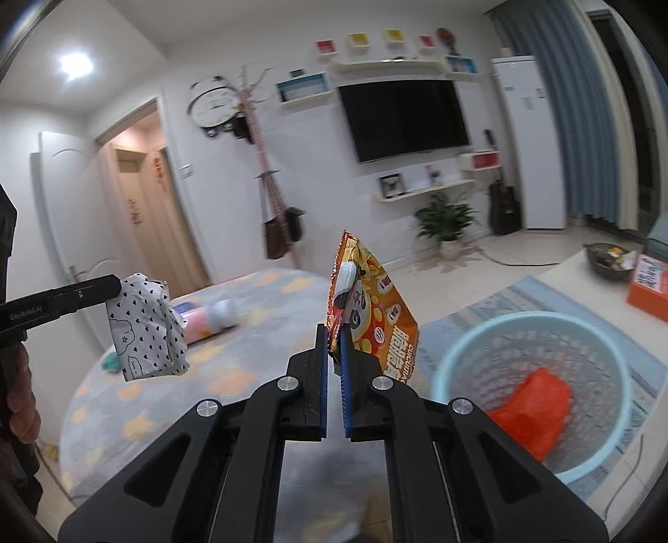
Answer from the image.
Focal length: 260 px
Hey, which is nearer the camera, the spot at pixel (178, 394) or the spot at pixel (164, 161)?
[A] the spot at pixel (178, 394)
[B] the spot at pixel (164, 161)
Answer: A
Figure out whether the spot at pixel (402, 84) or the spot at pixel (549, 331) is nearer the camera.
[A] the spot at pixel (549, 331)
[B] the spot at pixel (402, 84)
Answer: A
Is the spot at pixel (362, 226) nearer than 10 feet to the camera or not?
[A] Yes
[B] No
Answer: A
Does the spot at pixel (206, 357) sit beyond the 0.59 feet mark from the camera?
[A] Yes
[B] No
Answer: A
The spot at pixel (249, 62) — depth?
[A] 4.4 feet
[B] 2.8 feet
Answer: A
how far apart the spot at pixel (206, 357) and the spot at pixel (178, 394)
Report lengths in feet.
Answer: 0.2 feet
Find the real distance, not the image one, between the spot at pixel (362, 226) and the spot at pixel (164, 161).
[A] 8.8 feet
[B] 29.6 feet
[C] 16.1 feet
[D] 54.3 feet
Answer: A
